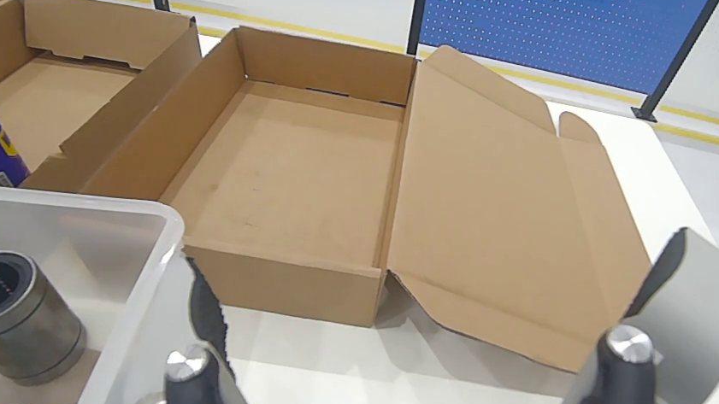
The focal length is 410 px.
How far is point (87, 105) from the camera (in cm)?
42.4
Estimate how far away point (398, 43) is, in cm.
237.5
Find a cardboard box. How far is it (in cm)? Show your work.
Pixel: (315, 168)
Opposite edges: (130, 136), (638, 233)
Span in the image = √((638 − 130)² + (233 − 136)²) = 517 px
True span ≈ 48.3 cm
Distance = focal length × true span / span in the image = 410 × 48.3 / 517 = 38.3 cm
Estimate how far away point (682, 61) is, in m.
2.213
